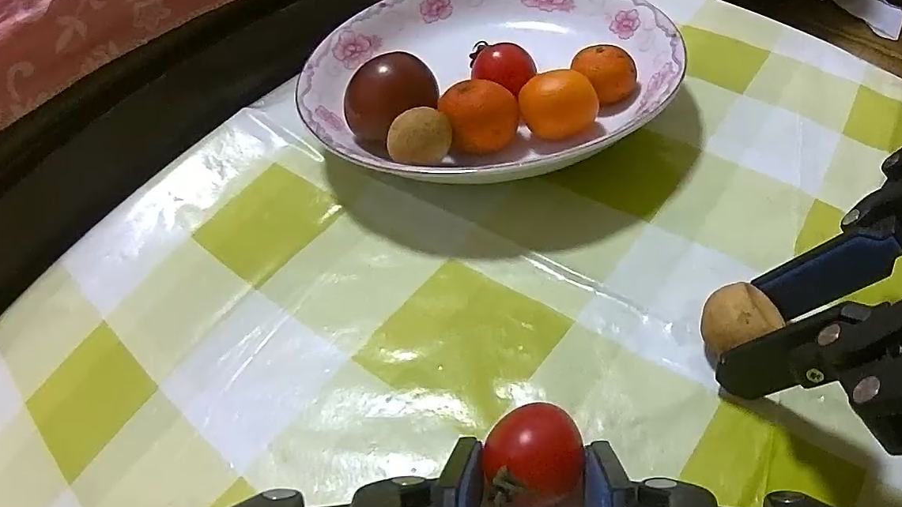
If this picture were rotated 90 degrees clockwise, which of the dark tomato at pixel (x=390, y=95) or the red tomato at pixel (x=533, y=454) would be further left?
the red tomato
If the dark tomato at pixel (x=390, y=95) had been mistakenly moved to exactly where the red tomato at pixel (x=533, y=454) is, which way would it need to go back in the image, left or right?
left
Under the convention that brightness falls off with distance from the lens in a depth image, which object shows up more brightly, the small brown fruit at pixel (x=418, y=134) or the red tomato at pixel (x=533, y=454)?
the red tomato
